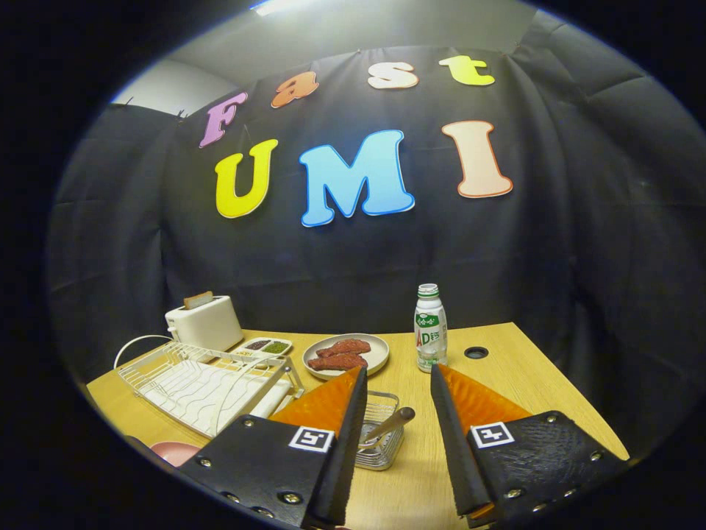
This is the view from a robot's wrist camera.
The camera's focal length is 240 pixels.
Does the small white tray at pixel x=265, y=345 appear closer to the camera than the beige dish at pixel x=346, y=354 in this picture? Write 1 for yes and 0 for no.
0
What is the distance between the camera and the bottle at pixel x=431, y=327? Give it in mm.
389mm
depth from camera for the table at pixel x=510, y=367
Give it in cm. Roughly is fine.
35cm
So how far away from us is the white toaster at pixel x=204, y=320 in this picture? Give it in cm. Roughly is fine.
55cm
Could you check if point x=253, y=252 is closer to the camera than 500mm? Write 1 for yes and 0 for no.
0
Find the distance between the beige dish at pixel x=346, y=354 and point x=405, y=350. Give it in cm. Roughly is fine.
14cm
